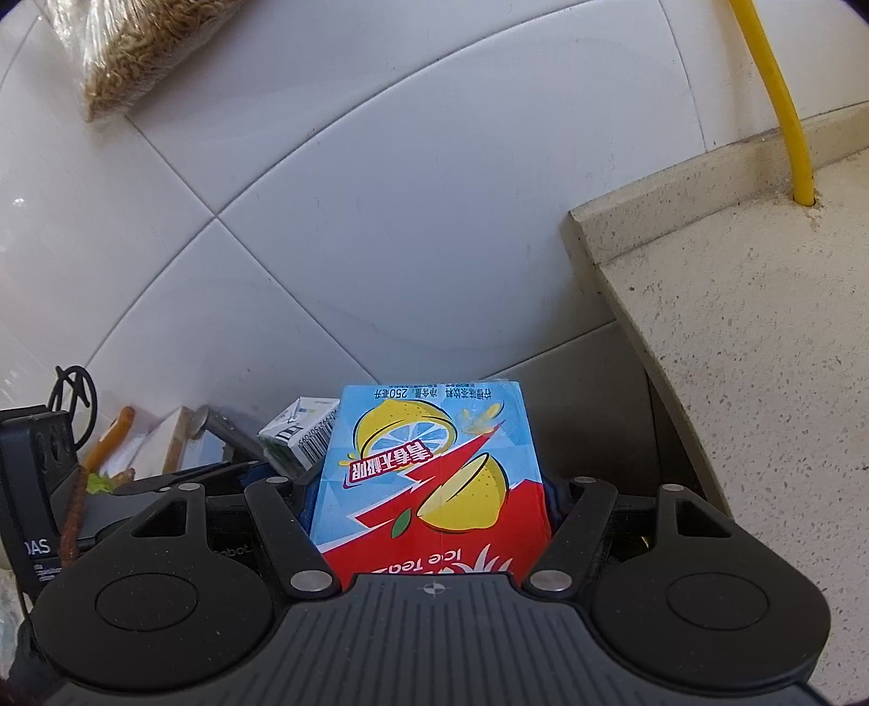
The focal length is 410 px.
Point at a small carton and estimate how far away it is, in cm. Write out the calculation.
Location: (429, 484)
Edges: (318, 487), (541, 479)
Span in the image = √((541 - 318)² + (487 - 479)²) = 223 px
True span ≈ 5.9 cm
Depth = focal length × true span / span in the image = 410 × 5.9 / 223 = 10.8 cm
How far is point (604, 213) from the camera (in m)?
0.237
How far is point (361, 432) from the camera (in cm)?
11.6
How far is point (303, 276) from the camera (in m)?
0.276
